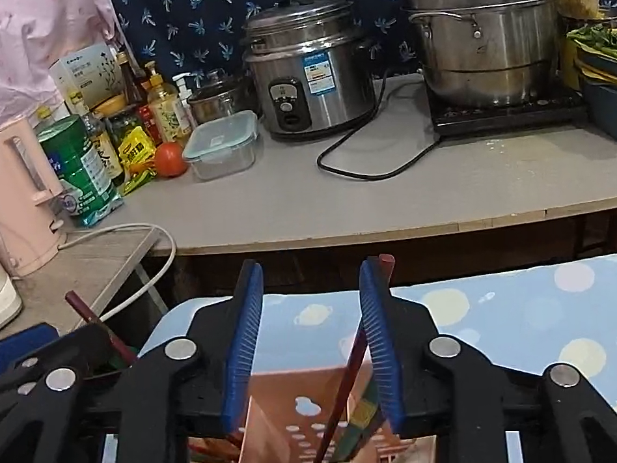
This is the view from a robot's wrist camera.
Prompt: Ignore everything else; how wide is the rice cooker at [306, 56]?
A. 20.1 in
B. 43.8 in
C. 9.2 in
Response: C

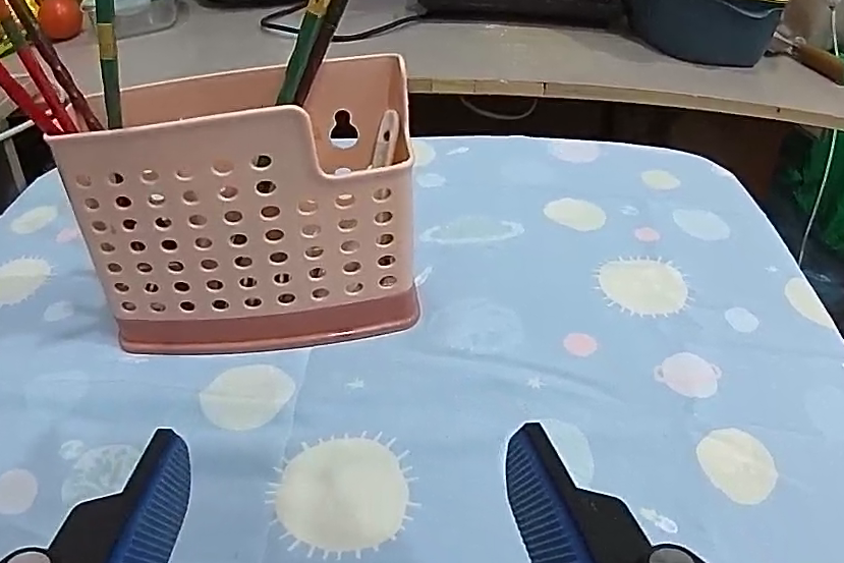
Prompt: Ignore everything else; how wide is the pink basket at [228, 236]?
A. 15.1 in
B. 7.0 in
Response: B

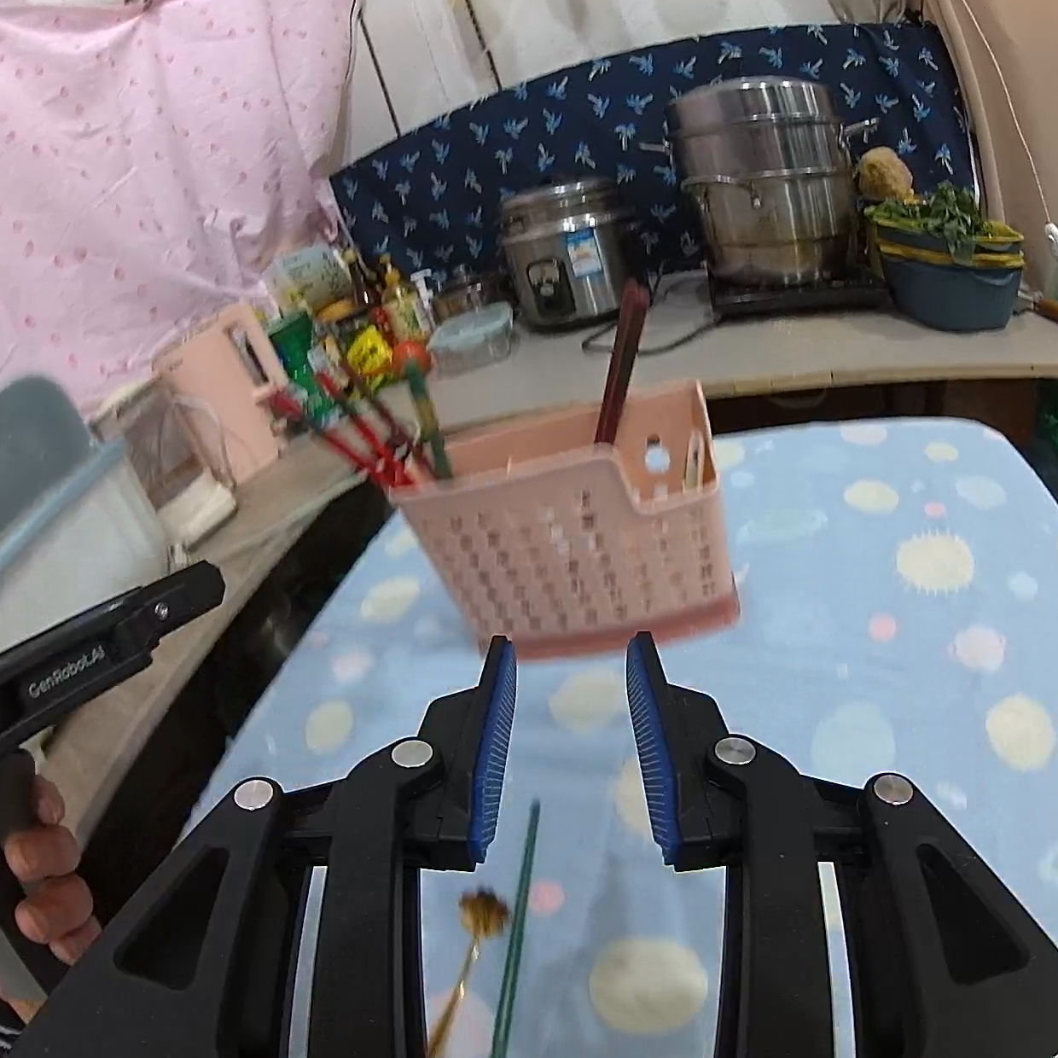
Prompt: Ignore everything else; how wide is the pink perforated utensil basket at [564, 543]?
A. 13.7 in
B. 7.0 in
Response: B

